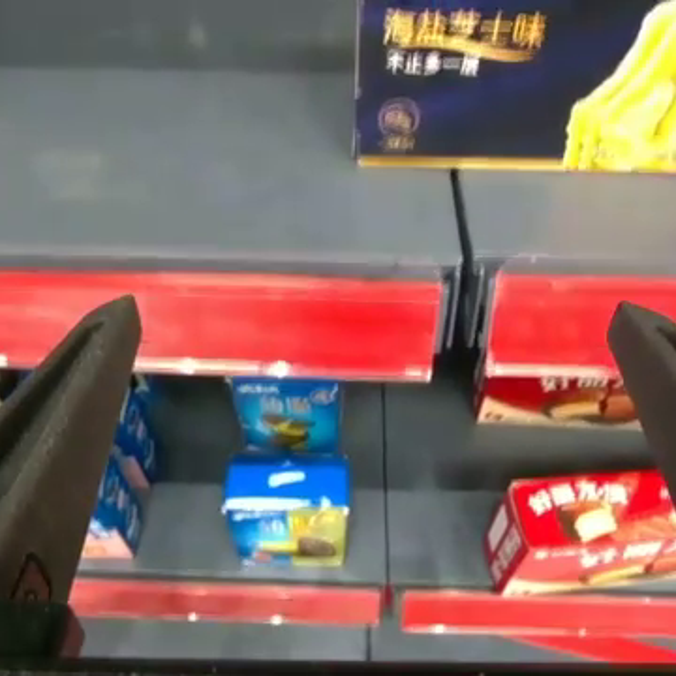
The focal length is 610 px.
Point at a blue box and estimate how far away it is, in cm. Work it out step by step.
Position in the image: (286, 507)
Edge pixels: (222, 508), (348, 511)
Size in pixels = √((348 − 222)² + (511 − 508)²) = 126 px
Physical size ≈ 9.7 cm
Distance from the camera = focal length × physical size / size in pixels = 610 × 9.7 / 126 = 47.0 cm
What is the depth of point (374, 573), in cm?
55.4
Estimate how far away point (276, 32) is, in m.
0.348
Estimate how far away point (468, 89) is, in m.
0.245
